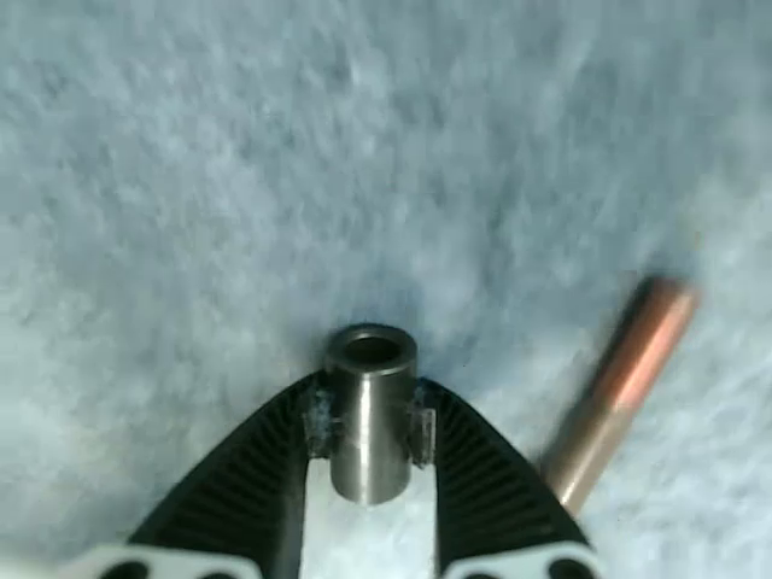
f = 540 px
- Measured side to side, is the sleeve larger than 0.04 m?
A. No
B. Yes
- A
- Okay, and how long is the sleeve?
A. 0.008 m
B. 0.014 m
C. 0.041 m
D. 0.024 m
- C
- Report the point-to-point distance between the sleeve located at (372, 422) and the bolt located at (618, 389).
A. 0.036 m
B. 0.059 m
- B
